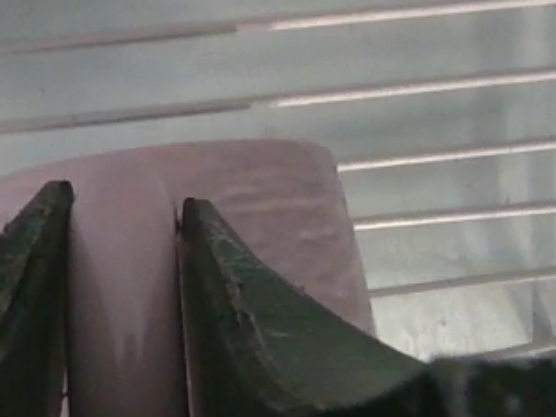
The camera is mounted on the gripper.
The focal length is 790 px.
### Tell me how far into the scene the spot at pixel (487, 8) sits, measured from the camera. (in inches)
about 11 in

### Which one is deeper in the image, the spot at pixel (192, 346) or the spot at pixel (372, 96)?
the spot at pixel (372, 96)

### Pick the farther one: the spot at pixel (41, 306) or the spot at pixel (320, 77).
the spot at pixel (320, 77)

